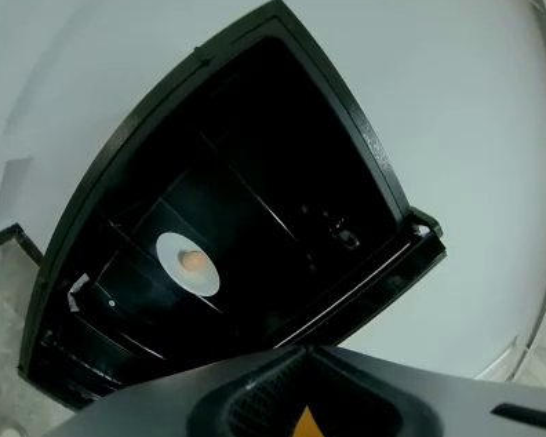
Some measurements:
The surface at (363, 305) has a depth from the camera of 0.27 m.
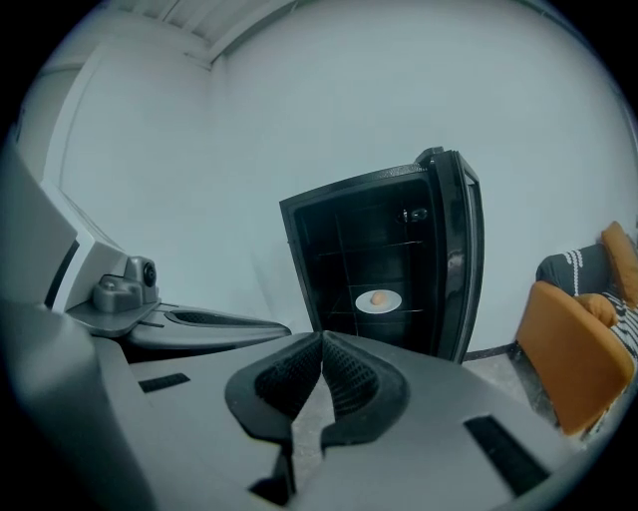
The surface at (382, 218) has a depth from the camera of 0.57 m.
